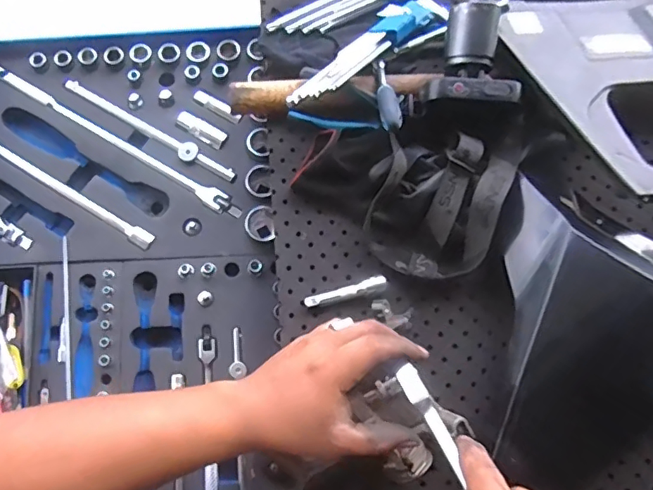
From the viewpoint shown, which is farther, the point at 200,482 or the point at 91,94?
the point at 91,94

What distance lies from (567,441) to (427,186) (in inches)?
9.95

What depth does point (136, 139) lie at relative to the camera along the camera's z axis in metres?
0.60

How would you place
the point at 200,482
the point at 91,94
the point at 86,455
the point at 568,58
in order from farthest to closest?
the point at 91,94, the point at 568,58, the point at 200,482, the point at 86,455

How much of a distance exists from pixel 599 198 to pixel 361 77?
0.841 ft

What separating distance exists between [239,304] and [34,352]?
0.745ft

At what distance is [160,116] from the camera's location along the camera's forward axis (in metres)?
0.62

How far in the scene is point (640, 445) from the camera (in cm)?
48.5

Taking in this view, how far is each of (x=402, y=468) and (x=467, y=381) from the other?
4.41 inches

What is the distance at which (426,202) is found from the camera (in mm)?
499

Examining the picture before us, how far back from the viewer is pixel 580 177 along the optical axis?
0.56 metres

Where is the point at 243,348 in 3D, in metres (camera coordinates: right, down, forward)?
(-0.091, 0.111, 0.548)

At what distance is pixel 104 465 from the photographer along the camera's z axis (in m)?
0.33

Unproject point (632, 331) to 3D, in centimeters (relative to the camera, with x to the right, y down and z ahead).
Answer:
(25.1, 7.5, 49.1)

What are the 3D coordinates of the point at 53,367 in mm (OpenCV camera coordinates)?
(-293, 132, 513)

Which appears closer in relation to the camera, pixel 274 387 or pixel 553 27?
pixel 274 387

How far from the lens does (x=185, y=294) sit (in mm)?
556

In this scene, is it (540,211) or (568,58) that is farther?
(568,58)

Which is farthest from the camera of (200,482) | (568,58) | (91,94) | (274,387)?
(91,94)

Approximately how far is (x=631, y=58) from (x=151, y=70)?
512mm

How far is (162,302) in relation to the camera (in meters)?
0.55

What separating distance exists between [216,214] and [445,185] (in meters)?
0.25

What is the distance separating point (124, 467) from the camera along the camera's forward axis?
333mm
